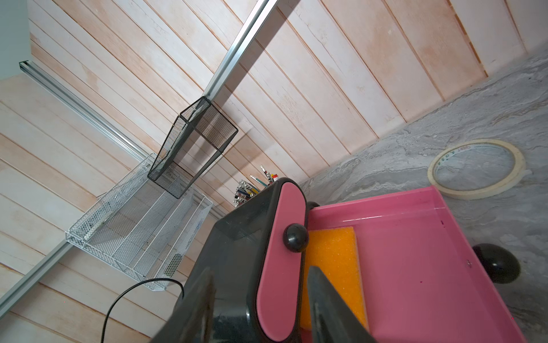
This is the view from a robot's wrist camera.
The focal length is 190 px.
Gripper fingertips to the orange sponge, straight line: at most 0.11 meters? -> nope
Moving the orange sponge toward the tape roll: up or down, as seen in the picture? -> up
Is the orange sponge sitting left or right of the tape roll in the photo? -> left
If the gripper were moved 0.08 meters forward, would its fingertips pass beyond the tape roll? -> nope
